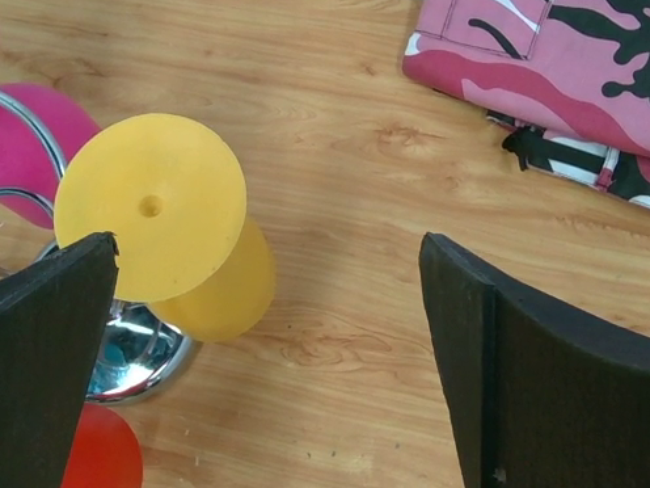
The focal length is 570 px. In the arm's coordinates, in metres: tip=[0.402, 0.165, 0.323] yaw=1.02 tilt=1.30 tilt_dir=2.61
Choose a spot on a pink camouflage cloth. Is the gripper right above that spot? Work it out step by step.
Pink camouflage cloth: pixel (600, 33)
Where the gripper would land: (299, 369)
Gap right in the picture ~ 0.233 m
Gap up in the picture ~ 0.234 m
Picture right, in the arm's axes = (cos(yaw), sin(yaw)) = (cos(1.02), sin(1.02)) = (0.523, 0.852)
Picture up, in the arm's axes = (-sin(yaw), cos(yaw)) = (-0.852, 0.523)
Move = gap right * picture right + gap up * picture up = 0.233 * (0.523, 0.852) + 0.234 * (-0.852, 0.523) = (-0.078, 0.321) m
Target = tip + move = (0.402, 0.165) + (-0.078, 0.321) = (0.324, 0.486) m
Length of the move = sqrt((-0.078)**2 + 0.321**2) = 0.330 m
Lined up (within 0.02 m)? 0.330 >= 0.02, so no
